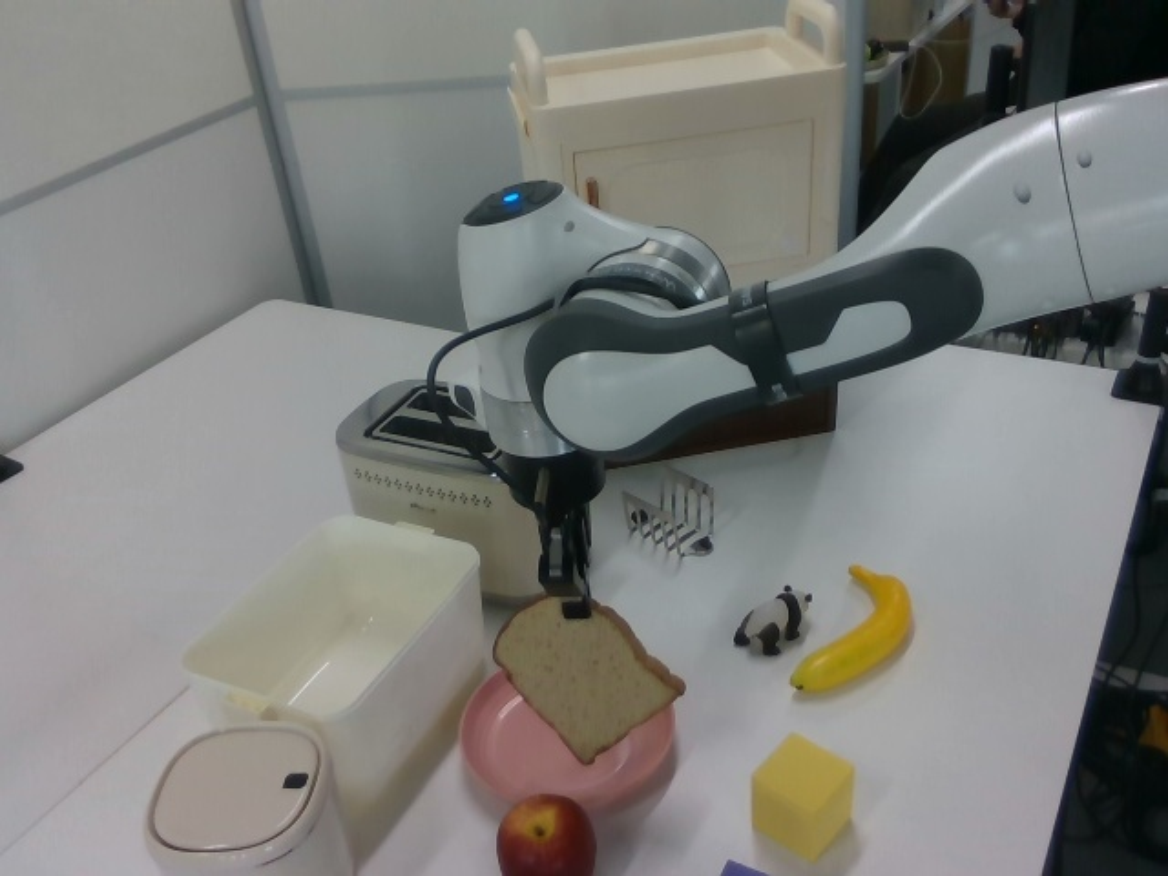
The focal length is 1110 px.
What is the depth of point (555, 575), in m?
0.816
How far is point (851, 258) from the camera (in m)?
0.588
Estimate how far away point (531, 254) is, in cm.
69.9
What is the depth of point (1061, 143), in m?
0.563
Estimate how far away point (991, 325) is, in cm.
60.2
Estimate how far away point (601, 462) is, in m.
0.825
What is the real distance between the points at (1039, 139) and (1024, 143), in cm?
0.7
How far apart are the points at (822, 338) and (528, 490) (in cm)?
28.9
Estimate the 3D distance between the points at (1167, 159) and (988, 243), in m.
0.089
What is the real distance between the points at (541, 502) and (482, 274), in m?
0.185
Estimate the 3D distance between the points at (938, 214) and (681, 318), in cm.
14.5
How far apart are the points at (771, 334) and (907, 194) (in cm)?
10.7
